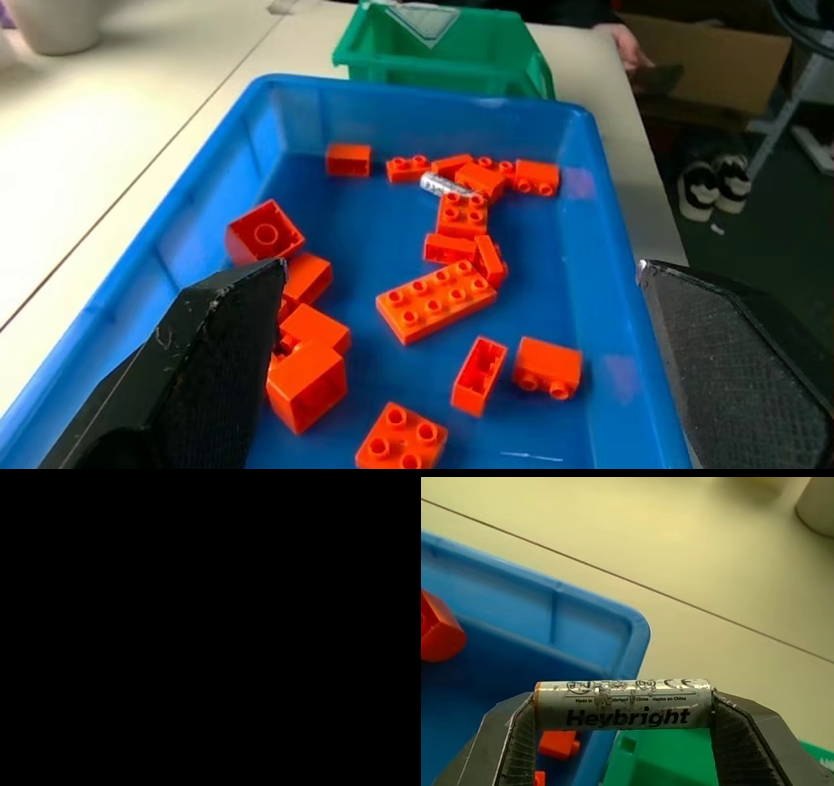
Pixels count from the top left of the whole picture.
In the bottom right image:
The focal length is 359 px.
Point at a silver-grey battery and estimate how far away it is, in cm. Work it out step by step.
Location: (624, 705)
Opposite edges: (622, 680), (624, 728)
Size in the image = √((624 − 622)² + (728 − 680)²) = 48 px
True size ≈ 1.3 cm
Depth = focal length × true size ÷ size in the image = 359 × 1.3 ÷ 48 = 9.7 cm
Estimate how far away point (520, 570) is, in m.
0.19
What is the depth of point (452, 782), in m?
0.06
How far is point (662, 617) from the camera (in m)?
0.27
